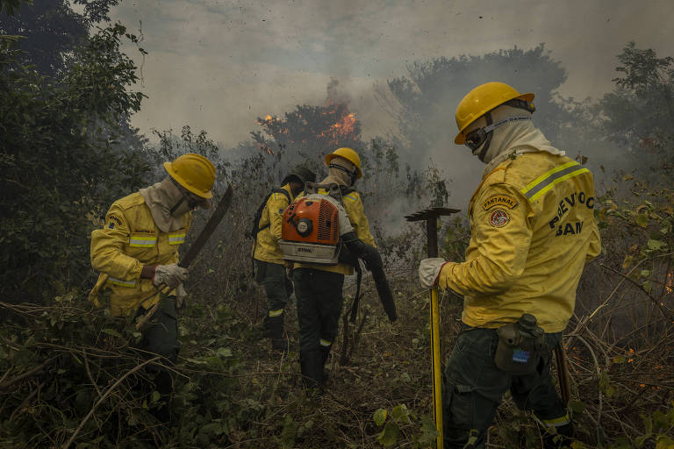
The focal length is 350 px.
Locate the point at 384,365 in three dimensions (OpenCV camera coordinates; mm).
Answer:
(542, 1595, 3951)

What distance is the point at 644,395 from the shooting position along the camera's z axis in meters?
2.41

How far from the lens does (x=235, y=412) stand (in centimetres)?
279

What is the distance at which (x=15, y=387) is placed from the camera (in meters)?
1.98

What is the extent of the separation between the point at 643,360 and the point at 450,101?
91.6 ft

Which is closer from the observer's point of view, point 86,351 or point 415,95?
point 86,351

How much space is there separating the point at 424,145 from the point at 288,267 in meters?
26.6

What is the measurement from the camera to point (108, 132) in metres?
20.0

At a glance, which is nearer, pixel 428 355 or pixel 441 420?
pixel 441 420

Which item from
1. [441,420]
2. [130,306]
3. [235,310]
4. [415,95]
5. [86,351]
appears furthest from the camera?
[415,95]

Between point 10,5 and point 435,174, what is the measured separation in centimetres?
566

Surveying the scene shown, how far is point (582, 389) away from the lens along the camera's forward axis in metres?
2.56

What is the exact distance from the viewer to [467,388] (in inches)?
67.2

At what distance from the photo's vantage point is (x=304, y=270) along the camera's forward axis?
3242 millimetres

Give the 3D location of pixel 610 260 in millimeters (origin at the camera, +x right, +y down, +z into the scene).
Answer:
(2847, 379, 3633)

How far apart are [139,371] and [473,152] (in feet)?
8.32

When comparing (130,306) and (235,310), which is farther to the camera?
(235,310)

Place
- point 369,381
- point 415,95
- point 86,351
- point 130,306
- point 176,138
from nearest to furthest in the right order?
point 86,351, point 130,306, point 369,381, point 176,138, point 415,95

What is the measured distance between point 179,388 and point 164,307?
0.61m

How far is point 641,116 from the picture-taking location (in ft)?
60.9

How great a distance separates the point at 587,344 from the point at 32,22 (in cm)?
2146

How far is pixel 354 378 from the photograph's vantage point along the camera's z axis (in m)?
3.79

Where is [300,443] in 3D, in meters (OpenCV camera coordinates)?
(-0.26, 1.59, 2.53)
